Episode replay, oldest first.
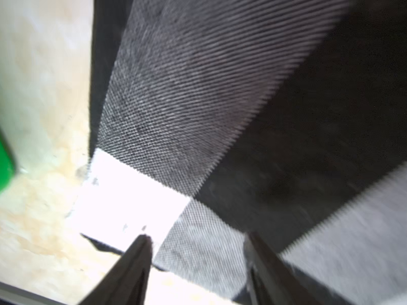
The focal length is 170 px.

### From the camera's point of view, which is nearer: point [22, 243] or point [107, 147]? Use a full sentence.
Looking at point [22, 243] and point [107, 147], what sits nearer the lens is point [107, 147].

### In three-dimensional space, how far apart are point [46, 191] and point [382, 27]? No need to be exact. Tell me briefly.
The estimated distance from point [382, 27] to point [46, 191] is 28 cm.

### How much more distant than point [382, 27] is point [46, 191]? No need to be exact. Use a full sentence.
The depth gap between point [382, 27] and the farther point [46, 191] is 9 cm.

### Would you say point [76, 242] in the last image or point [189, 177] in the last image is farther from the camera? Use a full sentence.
From the camera's viewpoint, the farther of point [76, 242] in the last image and point [189, 177] in the last image is point [76, 242] in the last image.

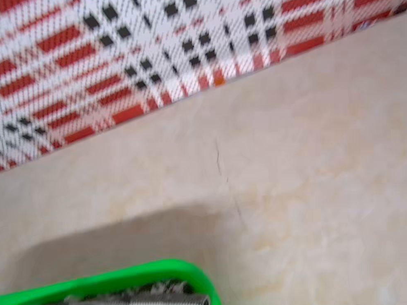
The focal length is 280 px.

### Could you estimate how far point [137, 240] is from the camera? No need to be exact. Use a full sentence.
The estimated depth of point [137, 240] from the camera is 44 cm.

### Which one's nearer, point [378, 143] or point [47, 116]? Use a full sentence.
The nearer to the camera, of point [378, 143] and point [47, 116], is point [378, 143].

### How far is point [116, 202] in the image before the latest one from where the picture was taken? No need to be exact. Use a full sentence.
The distance from the camera to point [116, 202] in the image before the latest one is 14 cm.

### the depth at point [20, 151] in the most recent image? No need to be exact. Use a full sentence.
Point [20, 151] in the most recent image has a depth from the camera of 58 cm.

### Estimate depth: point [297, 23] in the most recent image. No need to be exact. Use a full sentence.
The z-distance from the camera to point [297, 23] in the most recent image is 48 cm.

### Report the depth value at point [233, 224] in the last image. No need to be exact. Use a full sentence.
The camera is separated from point [233, 224] in the last image by 40 cm.

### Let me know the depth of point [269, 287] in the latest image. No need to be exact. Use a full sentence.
Point [269, 287] in the latest image is at a depth of 35 cm.

